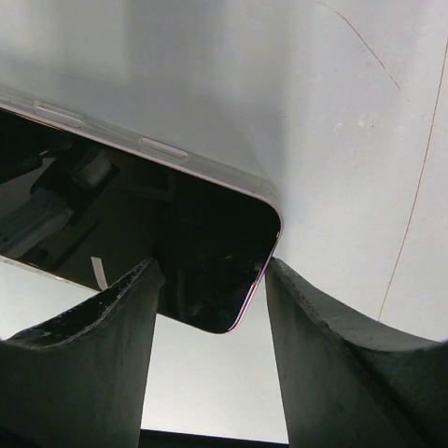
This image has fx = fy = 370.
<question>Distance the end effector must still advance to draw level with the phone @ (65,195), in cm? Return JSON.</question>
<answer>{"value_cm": 2}</answer>
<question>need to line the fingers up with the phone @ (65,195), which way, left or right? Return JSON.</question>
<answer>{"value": "left"}</answer>
